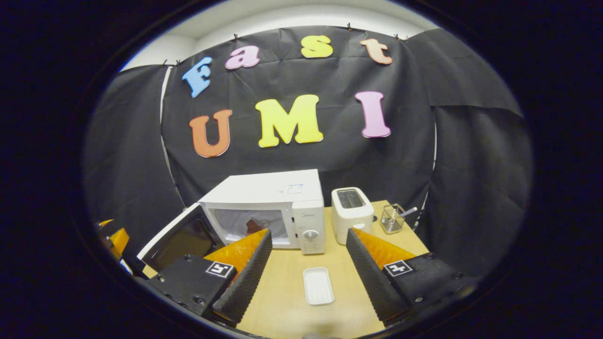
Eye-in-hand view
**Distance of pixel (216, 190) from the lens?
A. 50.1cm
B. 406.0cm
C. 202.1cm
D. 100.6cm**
A

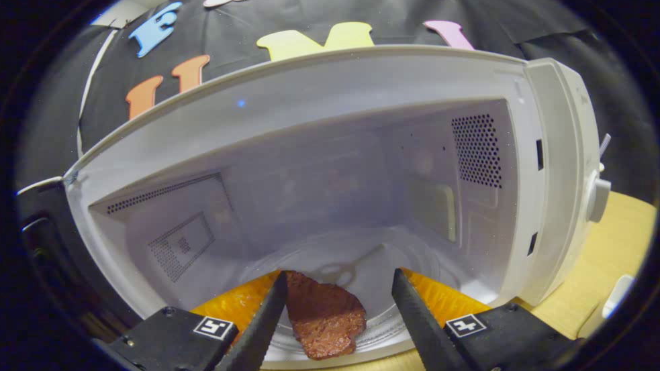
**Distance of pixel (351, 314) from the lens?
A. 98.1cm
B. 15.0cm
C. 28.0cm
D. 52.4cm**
B

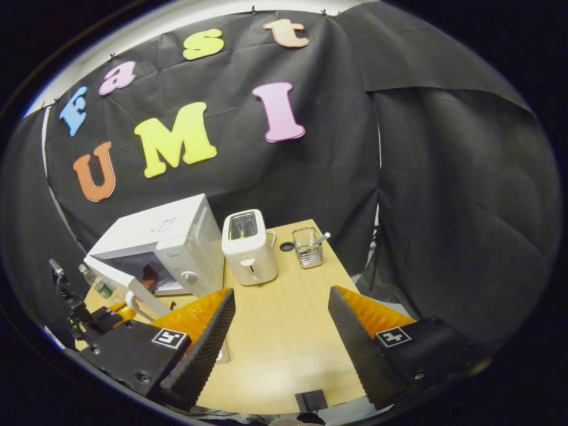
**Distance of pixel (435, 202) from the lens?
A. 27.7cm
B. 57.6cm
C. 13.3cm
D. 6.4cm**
B

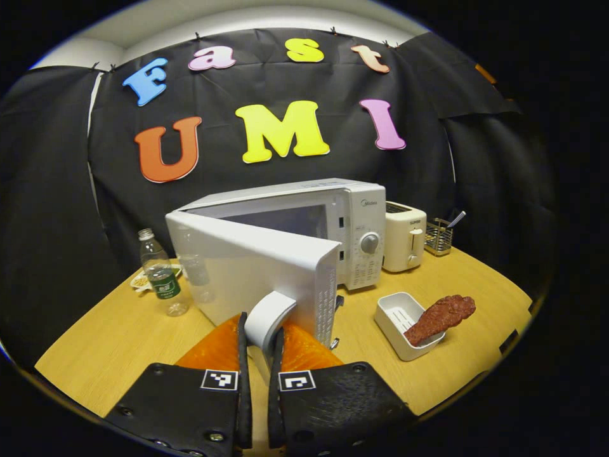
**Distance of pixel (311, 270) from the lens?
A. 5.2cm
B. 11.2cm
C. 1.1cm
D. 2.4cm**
B

